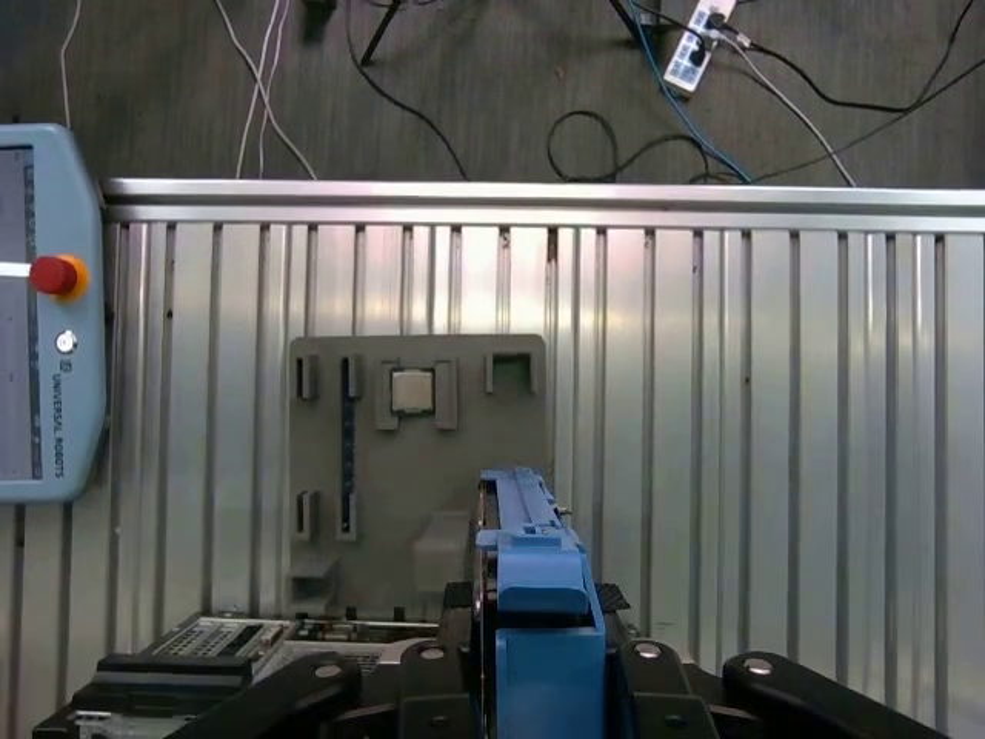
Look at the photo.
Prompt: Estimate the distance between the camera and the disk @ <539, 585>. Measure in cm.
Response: 12.5 centimetres

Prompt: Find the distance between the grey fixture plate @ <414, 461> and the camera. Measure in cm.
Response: 49.0 centimetres

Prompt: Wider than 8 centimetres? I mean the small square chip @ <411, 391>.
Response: no

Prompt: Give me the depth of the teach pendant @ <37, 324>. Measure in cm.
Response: 47.0 centimetres

